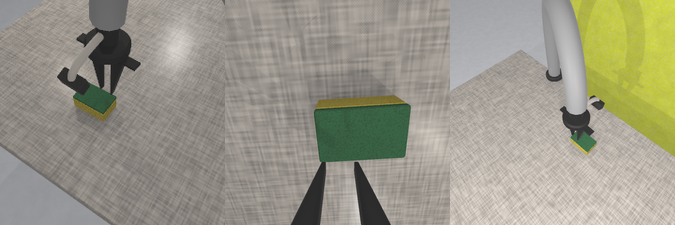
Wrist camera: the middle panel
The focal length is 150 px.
Say how far point (427, 154) is from the sponge at (361, 128). No need to be exact.
0.11 metres
Say how far point (356, 137) is from point (442, 13). No need to be exact.
0.14 metres
Say how far point (431, 170) is from point (228, 15). No need to be exact.
0.28 metres
Say how far point (259, 34) is from point (427, 19). No need to be exact.
0.16 metres
More than 0.2 metres between the camera and the sponge at (361, 128)? (Y/N)
N
0.07 metres — is point (442, 13) closer than that to the camera? (Y/N)
N
